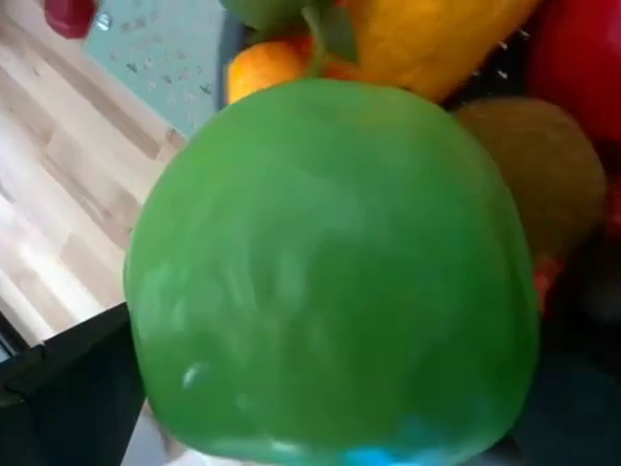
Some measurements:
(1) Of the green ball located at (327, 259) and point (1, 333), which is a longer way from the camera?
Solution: point (1, 333)
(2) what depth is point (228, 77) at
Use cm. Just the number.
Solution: 11.3
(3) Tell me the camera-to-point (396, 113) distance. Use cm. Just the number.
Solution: 7.4
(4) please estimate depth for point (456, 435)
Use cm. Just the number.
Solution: 6.6
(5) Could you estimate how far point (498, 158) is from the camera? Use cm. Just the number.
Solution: 11.1
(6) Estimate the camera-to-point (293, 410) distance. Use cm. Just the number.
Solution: 6.1
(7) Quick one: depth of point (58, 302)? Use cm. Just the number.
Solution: 47.4
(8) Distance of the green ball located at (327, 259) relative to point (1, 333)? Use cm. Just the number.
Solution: 60.7
